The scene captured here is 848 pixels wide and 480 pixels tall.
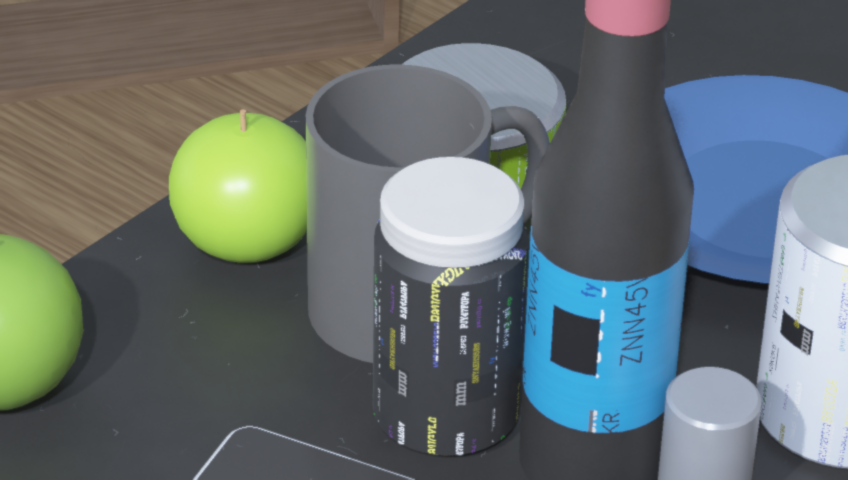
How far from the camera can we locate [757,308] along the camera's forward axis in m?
1.146

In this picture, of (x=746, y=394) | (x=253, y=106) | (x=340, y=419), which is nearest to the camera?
(x=746, y=394)

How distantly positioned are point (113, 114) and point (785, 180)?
1.705 meters

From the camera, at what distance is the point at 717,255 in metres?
1.157

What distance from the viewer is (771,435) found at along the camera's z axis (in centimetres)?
107.4

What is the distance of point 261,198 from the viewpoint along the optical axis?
1125 millimetres

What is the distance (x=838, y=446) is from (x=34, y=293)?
32.7cm

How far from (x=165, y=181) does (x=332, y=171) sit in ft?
5.576

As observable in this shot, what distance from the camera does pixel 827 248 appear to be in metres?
1.004

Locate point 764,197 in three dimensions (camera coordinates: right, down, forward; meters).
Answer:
(0.156, -0.019, 1.203)

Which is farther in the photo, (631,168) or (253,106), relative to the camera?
(253,106)

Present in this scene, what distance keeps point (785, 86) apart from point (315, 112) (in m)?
0.274

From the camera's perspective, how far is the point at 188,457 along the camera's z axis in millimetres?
1064

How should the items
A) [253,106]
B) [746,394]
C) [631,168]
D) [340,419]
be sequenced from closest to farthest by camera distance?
[631,168]
[746,394]
[340,419]
[253,106]

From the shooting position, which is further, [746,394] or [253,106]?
[253,106]

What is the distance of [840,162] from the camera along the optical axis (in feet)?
3.429

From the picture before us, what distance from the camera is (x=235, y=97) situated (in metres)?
2.869

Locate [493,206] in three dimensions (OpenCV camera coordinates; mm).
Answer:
(27, -13, 1012)

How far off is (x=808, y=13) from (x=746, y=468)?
0.378m

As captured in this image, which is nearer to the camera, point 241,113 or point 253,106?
point 241,113

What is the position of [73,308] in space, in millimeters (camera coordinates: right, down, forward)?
(-142, 28, 1066)

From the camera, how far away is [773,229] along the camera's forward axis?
3.885ft

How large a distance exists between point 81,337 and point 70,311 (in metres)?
0.021
